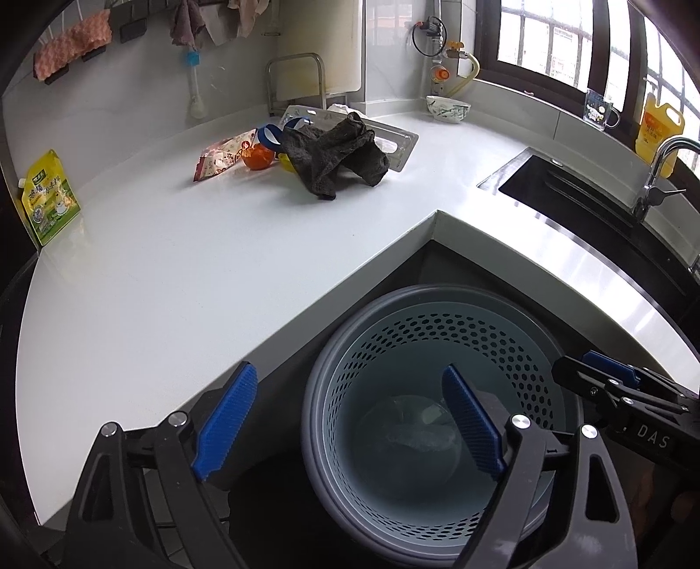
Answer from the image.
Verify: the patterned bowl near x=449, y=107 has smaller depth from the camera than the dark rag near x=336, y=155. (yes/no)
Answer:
No.
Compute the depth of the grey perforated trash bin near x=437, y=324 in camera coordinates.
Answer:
The depth of the grey perforated trash bin near x=437, y=324 is 29.7 cm.
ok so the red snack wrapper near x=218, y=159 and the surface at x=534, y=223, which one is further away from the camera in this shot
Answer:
Between the surface at x=534, y=223 and the red snack wrapper near x=218, y=159, the one that lies farther from the camera is the red snack wrapper near x=218, y=159.
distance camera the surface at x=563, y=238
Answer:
From the viewpoint of this photo, the surface at x=563, y=238 is 22.7 cm away.
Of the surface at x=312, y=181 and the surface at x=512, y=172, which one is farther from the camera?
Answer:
Comparing how far the surface at x=512, y=172 and the surface at x=312, y=181 are from the camera, the farther is the surface at x=512, y=172.
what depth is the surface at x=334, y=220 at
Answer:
The surface at x=334, y=220 has a depth from the camera of 22.9 cm.
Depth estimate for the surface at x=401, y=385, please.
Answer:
In camera coordinates, the surface at x=401, y=385 has a depth of 38.0 cm.
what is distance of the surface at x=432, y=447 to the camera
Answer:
The camera is separated from the surface at x=432, y=447 by 35.1 cm.
